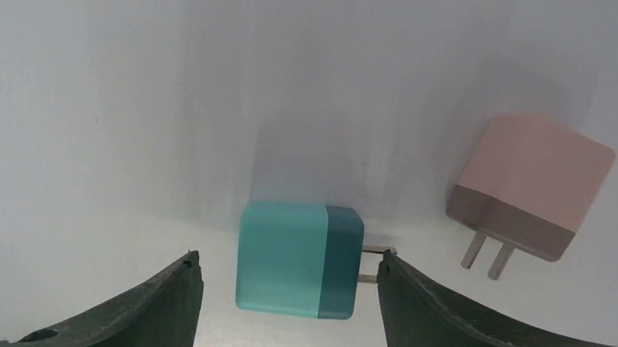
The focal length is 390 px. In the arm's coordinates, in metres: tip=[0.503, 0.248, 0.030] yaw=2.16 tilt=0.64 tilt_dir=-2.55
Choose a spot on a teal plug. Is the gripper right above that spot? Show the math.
Teal plug: pixel (300, 238)
Going straight down, the gripper lands at: (290, 259)
Error right in the image ≈ 0.003 m
Error up in the image ≈ 0.010 m
Image right, in the arm's axes = (cos(yaw), sin(yaw)) = (cos(2.16), sin(2.16)) = (-0.556, 0.831)
Image up, in the arm's axes = (-sin(yaw), cos(yaw)) = (-0.831, -0.556)
Move = error right × image right + error up × image up = 0.003 × (-0.556, 0.831) + 0.010 × (-0.831, -0.556) = (-0.010, -0.003) m
New position = tip + move = (0.503, 0.248) + (-0.010, -0.003) = (0.493, 0.245) m
Length of the move = √((-0.010)² + (-0.003)²) = 0.010 m
Lined up (within 0.02 m)? 0.010 < 0.02, so yes
